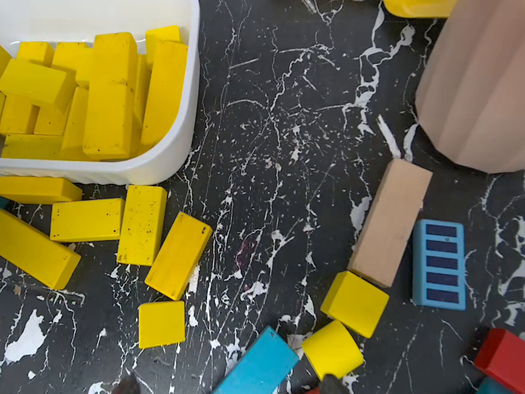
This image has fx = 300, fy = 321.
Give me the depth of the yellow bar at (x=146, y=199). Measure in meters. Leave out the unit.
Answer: 0.247
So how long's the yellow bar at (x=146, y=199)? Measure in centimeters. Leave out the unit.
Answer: 6.0
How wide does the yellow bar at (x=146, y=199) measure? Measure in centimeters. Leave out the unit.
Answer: 3.3
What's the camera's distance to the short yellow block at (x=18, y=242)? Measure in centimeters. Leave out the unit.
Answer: 25.0
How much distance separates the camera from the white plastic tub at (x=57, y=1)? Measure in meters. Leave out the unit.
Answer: 0.267
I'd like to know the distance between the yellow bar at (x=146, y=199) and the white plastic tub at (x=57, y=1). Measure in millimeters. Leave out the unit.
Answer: 187
